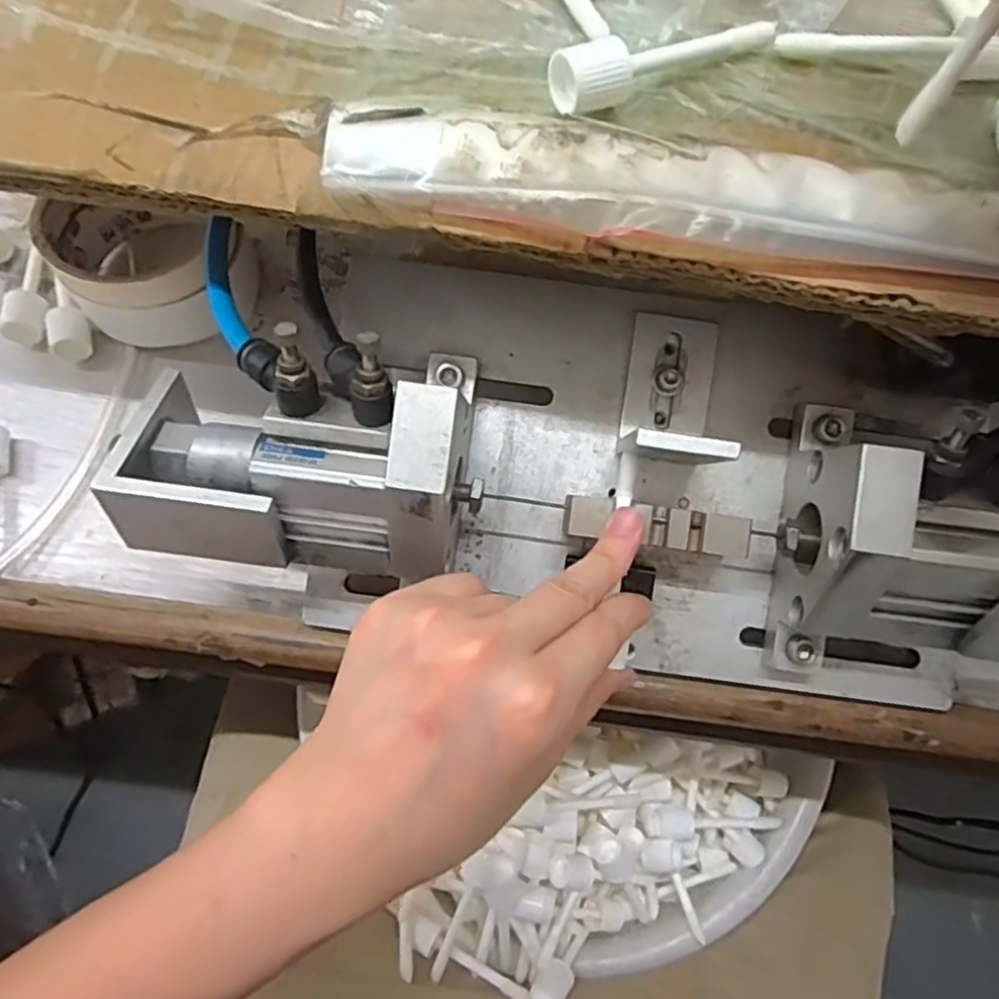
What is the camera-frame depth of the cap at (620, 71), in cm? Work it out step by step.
Opposite edges: (548, 88), (775, 29)
Real span across the line of sight ≈ 7.5 cm
Span in pixels = √((775 − 548)² + (88 − 29)²) = 235 px
Focal length ≈ 700 px
Distance = focal length × real span ÷ span in pixels = 700 × 7.5 ÷ 235 = 22.3 cm
